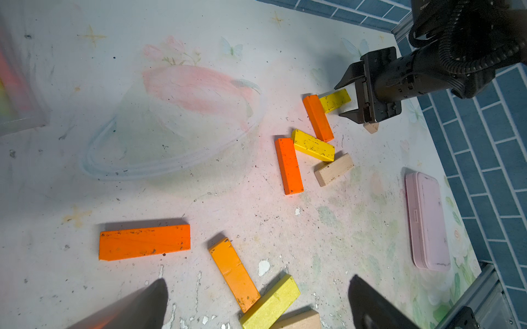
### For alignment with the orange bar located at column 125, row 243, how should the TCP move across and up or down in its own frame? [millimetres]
143 millimeters to the left, 64 millimeters down

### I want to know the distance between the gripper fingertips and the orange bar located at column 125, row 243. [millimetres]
178 millimeters

